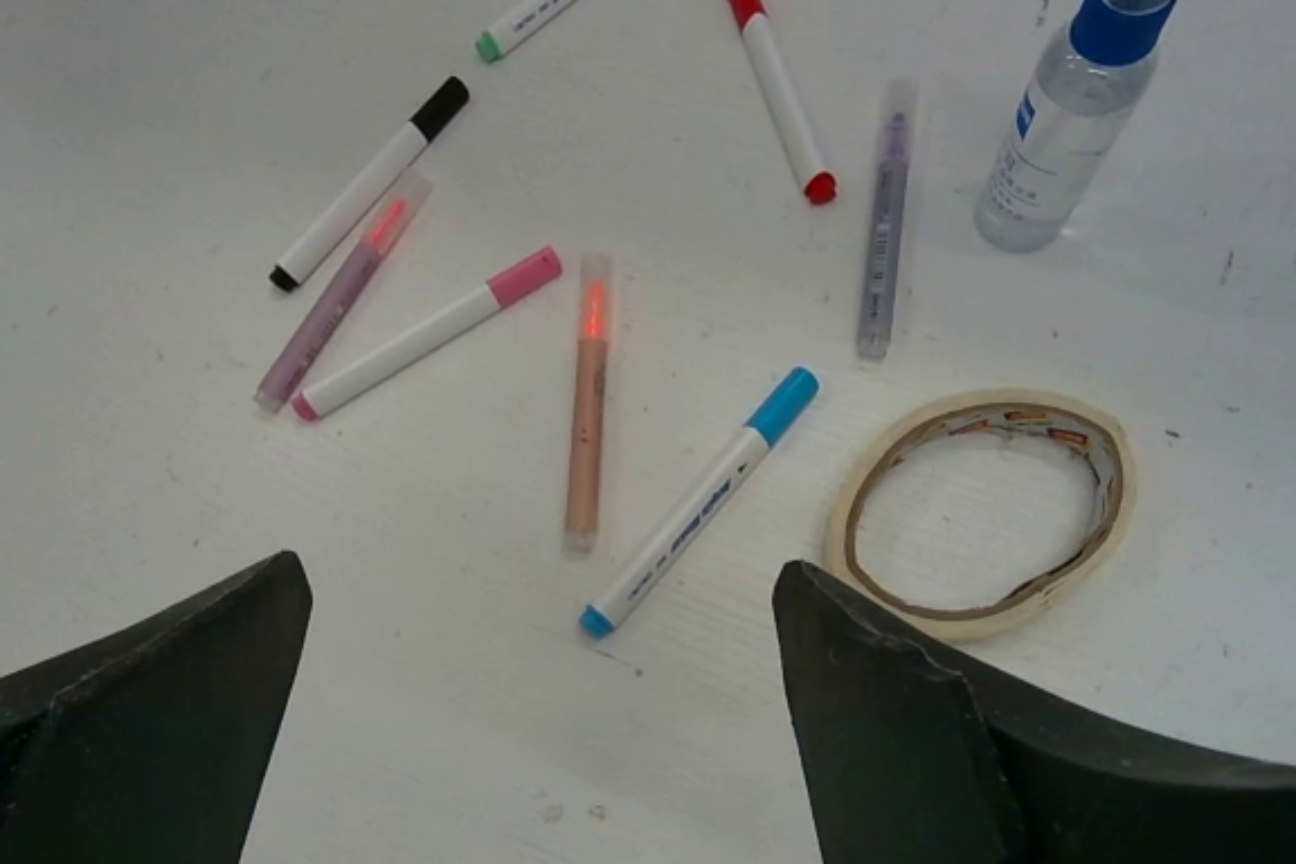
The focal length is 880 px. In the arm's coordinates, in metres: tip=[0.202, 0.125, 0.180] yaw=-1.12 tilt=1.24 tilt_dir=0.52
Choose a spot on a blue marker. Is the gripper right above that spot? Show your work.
Blue marker: at (698, 507)
Where the gripper would land: (648, 690)
Error right in the image: about 0.020 m
Error up in the image: about 0.062 m
Image right, in the arm's axes = (cos(yaw), sin(yaw)) = (cos(-1.12), sin(-1.12)) = (0.436, -0.900)
Image up, in the arm's axes = (-sin(yaw), cos(yaw)) = (0.900, 0.436)
Move = error right * image right + error up * image up = 0.020 * (0.436, -0.900) + 0.062 * (0.900, 0.436) = (0.065, 0.009) m
New position = tip + move = (0.202, 0.125) + (0.065, 0.009) = (0.267, 0.134) m
Length of the move = sqrt(0.065^2 + 0.009^2) = 0.066 m
Lined up (within 0.02 m)? 0.066 >= 0.02, so no
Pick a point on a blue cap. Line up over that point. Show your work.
Blue cap: at (797, 390)
Where the gripper would land: (648, 690)
Error right in the image: about 0.057 m
Error up in the image: about 0.104 m
Image right, in the arm's axes = (cos(yaw), sin(yaw)) = (cos(-1.12), sin(-1.12)) = (0.436, -0.900)
Image up, in the arm's axes = (-sin(yaw), cos(yaw)) = (0.900, 0.436)
Move = error right * image right + error up * image up = 0.057 * (0.436, -0.900) + 0.104 * (0.900, 0.436) = (0.118, -0.006) m
New position = tip + move = (0.202, 0.125) + (0.118, -0.006) = (0.320, 0.119) m
Length of the move = sqrt(0.118^2 + (-0.006)^2) = 0.118 m
Lined up before moving (within 0.02 m)? 0.118 >= 0.02, so no
